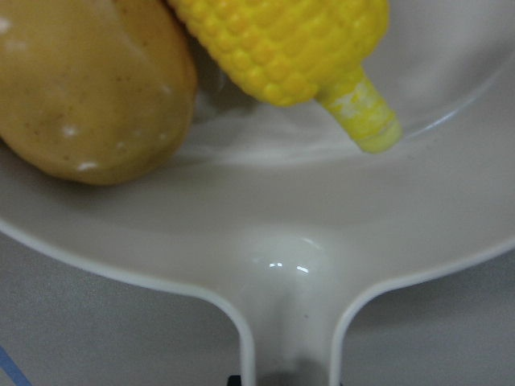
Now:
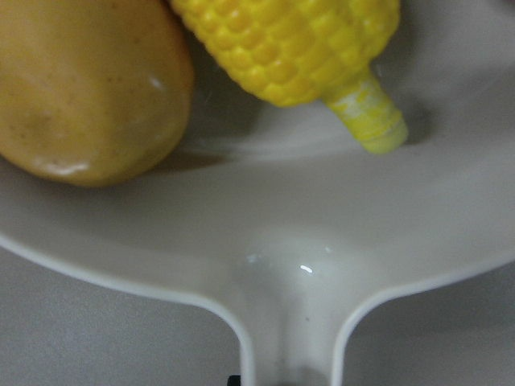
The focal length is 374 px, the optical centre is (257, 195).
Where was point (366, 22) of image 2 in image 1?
moved
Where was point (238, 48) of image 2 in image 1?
moved
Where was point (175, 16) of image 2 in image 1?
moved
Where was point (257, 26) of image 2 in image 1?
moved
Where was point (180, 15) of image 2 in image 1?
moved
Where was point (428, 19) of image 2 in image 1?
out of view
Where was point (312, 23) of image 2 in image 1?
moved
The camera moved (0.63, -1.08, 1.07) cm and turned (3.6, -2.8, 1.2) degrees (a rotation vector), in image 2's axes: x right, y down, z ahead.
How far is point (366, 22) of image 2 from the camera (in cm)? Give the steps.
Same point in image 1: it moved, so can't triangulate
Estimated depth ≈ 9.9 cm
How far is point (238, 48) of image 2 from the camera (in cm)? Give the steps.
Same point in image 1: it moved, so can't triangulate
Estimated depth ≈ 10.3 cm
